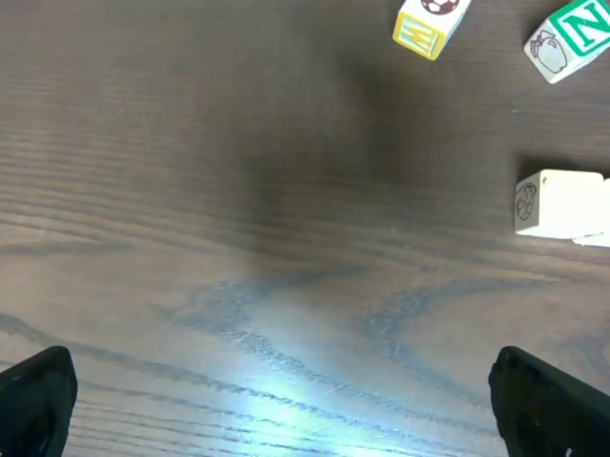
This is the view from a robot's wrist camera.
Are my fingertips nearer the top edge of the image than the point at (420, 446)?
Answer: Yes.
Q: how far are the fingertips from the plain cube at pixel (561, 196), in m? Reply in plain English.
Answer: 0.187 metres away.
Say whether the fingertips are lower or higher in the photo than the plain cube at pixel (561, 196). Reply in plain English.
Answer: The fingertips are lower in the photo.
